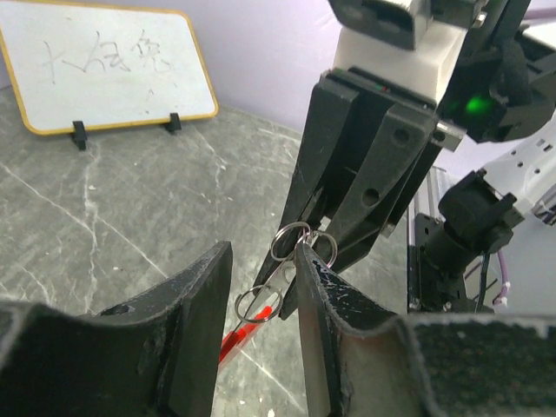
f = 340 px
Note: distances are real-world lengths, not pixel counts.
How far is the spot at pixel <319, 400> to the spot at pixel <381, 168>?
0.116 m
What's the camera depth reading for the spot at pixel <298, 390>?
0.334 m
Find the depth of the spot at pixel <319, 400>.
0.076 m
